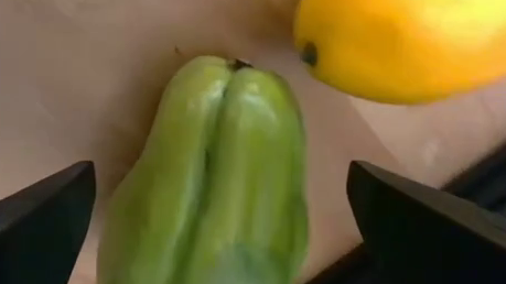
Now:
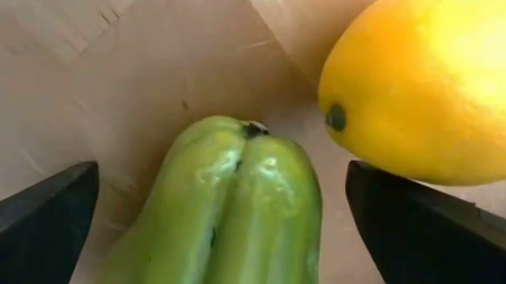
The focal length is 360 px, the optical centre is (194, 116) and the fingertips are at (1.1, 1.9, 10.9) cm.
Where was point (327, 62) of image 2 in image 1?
[302, 1]
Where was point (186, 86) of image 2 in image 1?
[177, 32]
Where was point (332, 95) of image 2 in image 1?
[306, 33]
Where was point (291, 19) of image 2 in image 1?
out of view
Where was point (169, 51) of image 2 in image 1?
out of view
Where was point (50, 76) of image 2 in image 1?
[53, 28]
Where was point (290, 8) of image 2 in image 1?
out of view
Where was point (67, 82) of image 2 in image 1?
[70, 33]
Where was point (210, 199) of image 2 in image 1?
[202, 124]
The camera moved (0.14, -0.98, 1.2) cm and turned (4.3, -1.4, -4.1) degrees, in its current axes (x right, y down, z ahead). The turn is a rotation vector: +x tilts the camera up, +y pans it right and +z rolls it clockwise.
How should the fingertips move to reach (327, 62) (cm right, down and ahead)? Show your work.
Match in image 1: (302, 1)
Lens distortion: small
With the camera's turn undone = (302, 1) rotated by (-4.3, 1.4, 4.1) degrees = (316, 37)
Shift in y = 37 - 62 = -25 px
Pixels from centre = 37 - 116 = -79 px
Depth = (focal length * move down - pixels from centre * move ahead) / shift = (360 * (-0.98) - (-79) * 1.2) / (-25) = (-352.8 - (-94.8)) / (-25) = -258 / (-25) = 10.3 cm
Right of the camera = (x - centre x) * depth / focal length = (327 - 194) * 10.3 / 360 = 3.8 cm
Down from the camera = (y - centre y) * depth / focal length = (62 - 116) * 10.3 / 360 = -1.5 cm
Offset = (right, down, depth) - fingertips = (3.8, -1.5, 10.3) - (1.1, 1.9, 10.9) = (2.7, -3.4, -0.6) cm
Between the fingers? no
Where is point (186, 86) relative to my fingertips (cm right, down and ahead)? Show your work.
Match in image 1: (177, 32)
Lens distortion: small
With the camera's turn undone = (177, 32) rotated by (-4.3, 1.4, 4.1) degrees = (191, 59)
Shift in y = 59 - 86 = -27 px
Pixels from centre = 59 - 116 = -57 px
Depth = (focal length * move down - pixels from centre * move ahead) / shift = (360 * (-0.98) - (-57) * 1.2) / (-27) = (-352.8 - (-68.4)) / (-27) = -284.4 / (-27) = 10.5 cm
Right of the camera = (x - centre x) * depth / focal length = (186 - 194) * 10.5 / 360 = -0.2 cm
Down from the camera = (y - centre y) * depth / focal length = (86 - 116) * 10.5 / 360 = -0.9 cm
Offset = (right, down, depth) - fingertips = (-0.2, -0.9, 10.5) - (1.1, 1.9, 10.9) = (-1.3, -2.8, -0.4) cm
Between the fingers? no
